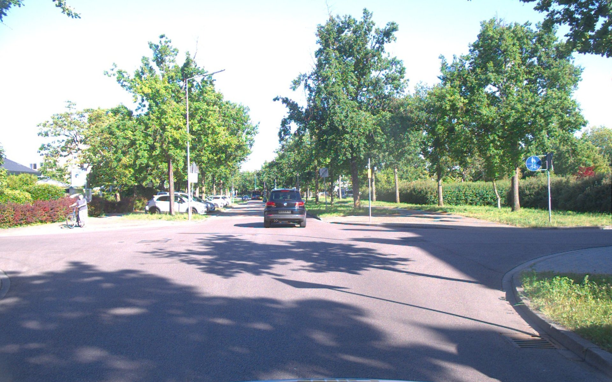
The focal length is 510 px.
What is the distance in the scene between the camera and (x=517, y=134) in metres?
24.5

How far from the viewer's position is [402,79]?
109ft

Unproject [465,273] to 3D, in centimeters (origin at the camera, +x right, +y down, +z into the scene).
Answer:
(276, 147, 923)

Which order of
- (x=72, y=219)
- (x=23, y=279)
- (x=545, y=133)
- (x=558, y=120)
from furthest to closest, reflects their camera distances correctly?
(x=72, y=219)
(x=558, y=120)
(x=545, y=133)
(x=23, y=279)

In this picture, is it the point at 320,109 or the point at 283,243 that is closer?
the point at 283,243

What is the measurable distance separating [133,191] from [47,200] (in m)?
23.0

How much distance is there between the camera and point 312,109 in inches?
1388

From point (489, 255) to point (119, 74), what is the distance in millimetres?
26756

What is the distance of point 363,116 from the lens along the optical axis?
3065cm

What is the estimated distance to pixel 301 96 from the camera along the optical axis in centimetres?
3248

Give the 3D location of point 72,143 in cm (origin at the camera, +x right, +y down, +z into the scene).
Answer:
(-2025, -360, 4375)

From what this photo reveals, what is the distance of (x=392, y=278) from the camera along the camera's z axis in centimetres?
868

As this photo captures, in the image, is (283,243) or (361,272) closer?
(361,272)

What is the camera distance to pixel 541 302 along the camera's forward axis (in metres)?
6.51

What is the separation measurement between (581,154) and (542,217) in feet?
21.6

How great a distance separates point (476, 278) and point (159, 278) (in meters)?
5.60

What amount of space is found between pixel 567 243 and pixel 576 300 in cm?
847

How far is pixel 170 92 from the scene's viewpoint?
31298 millimetres

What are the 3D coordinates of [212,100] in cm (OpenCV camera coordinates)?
(-633, -540, 3316)

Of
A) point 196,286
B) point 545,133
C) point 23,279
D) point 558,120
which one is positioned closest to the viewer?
point 196,286

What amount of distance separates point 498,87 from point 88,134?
33930 millimetres

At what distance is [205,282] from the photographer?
8.63 m

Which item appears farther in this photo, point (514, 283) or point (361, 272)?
point (361, 272)
